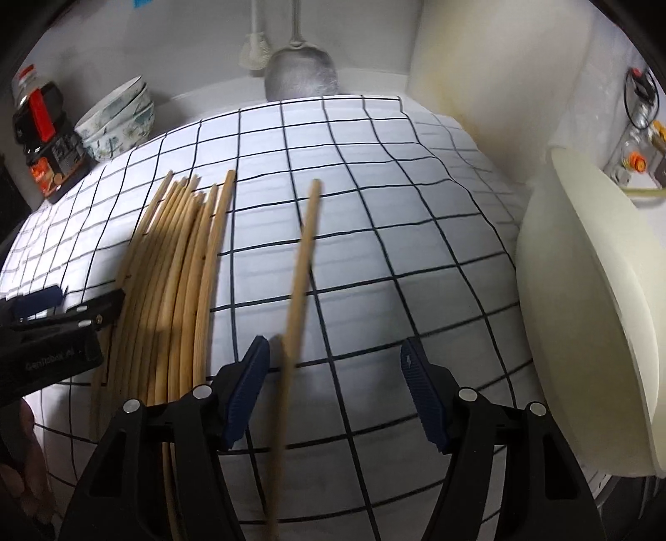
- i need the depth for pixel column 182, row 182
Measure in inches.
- ~7.5 inches
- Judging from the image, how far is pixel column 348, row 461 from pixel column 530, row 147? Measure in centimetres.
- ~31.8 centimetres
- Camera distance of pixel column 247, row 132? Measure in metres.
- ~0.224 metres
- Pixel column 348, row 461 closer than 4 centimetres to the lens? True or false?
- false
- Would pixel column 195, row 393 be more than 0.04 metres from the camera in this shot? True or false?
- true
